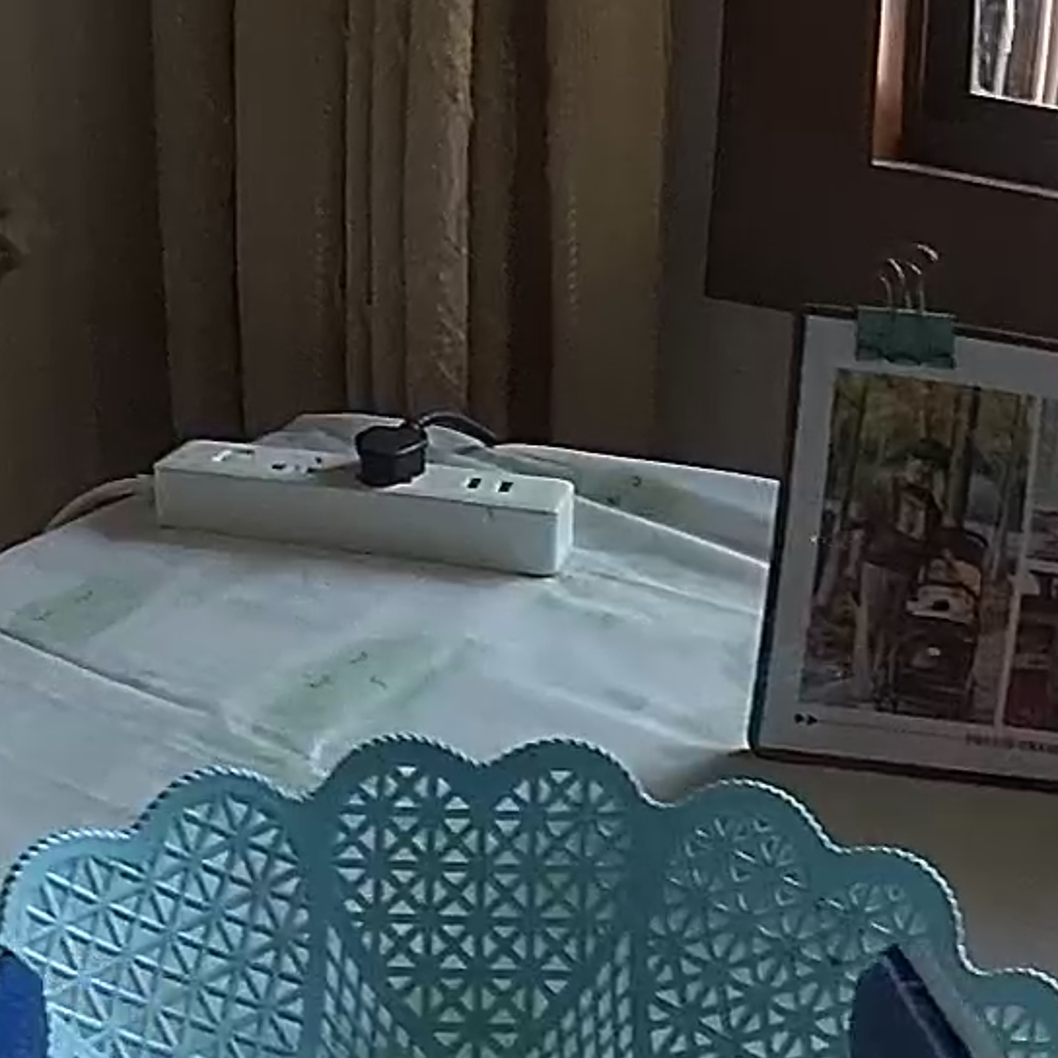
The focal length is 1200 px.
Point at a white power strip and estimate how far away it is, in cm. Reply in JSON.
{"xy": [467, 508], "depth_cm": 49.1}
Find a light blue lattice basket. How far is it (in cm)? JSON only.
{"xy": [553, 1008], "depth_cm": 25.4}
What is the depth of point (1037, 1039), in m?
0.189
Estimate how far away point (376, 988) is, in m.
0.254
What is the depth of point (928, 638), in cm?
35.6
